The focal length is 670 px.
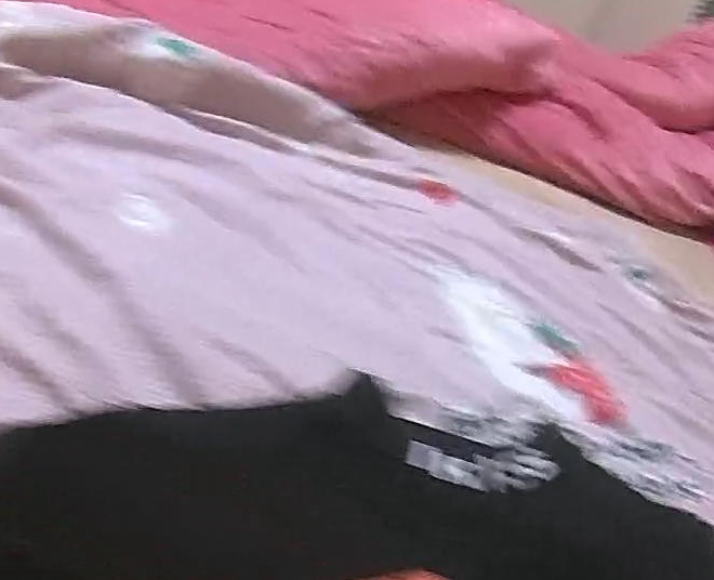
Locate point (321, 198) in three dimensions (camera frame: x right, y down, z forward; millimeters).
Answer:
(-26, -73, 530)

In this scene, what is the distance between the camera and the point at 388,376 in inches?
15.36

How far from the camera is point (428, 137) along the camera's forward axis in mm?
895

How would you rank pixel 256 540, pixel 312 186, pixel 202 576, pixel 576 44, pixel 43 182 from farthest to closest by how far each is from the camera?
pixel 576 44, pixel 312 186, pixel 43 182, pixel 256 540, pixel 202 576

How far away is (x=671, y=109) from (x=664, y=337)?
851mm

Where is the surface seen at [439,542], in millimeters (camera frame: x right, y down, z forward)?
(41, 113, 290)

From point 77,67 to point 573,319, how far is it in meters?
0.469

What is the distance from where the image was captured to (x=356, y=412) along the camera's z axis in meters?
0.326

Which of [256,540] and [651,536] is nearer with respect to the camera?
[256,540]

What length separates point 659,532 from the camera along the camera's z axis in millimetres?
362

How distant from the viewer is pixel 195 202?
1.464 ft

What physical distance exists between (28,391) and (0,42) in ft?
1.142

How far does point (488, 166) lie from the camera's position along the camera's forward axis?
929 mm

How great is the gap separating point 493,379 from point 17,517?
0.320 m

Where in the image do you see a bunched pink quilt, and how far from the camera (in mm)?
(316,28), 715 mm

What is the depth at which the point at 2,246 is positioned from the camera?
0.327 metres

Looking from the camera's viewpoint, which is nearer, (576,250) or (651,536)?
(651,536)

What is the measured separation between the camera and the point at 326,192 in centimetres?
56.0
